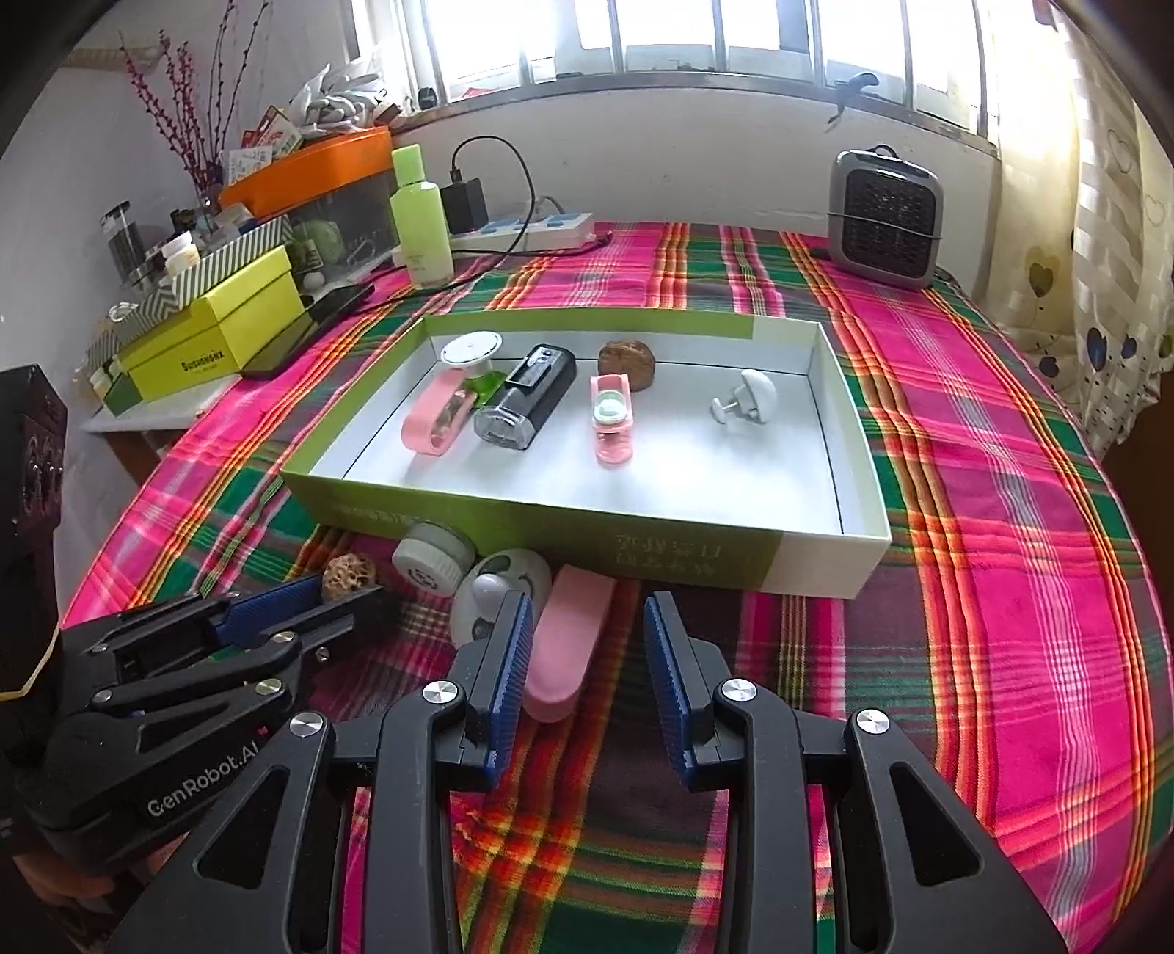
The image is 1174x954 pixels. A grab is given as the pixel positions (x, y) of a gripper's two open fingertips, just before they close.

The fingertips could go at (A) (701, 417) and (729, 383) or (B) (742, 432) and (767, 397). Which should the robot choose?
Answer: B

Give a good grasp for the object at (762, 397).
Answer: [[714, 389], [795, 441]]

